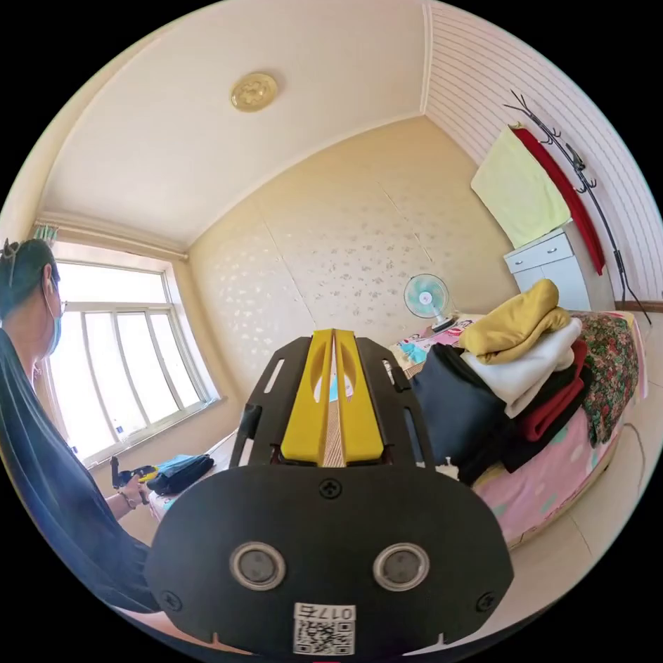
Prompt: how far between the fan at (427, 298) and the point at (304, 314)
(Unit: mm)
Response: That's roughly 1169 millimeters.

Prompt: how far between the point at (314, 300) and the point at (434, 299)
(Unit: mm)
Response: That's roughly 1107 millimeters.

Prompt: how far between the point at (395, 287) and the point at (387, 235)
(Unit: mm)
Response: That's roughly 504 millimeters.

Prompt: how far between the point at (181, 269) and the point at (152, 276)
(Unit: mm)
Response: That's roughly 416 millimeters.

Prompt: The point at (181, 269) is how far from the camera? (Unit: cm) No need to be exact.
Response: About 217 centimeters.

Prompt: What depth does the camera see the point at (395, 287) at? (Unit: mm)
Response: The depth is 1757 millimeters.

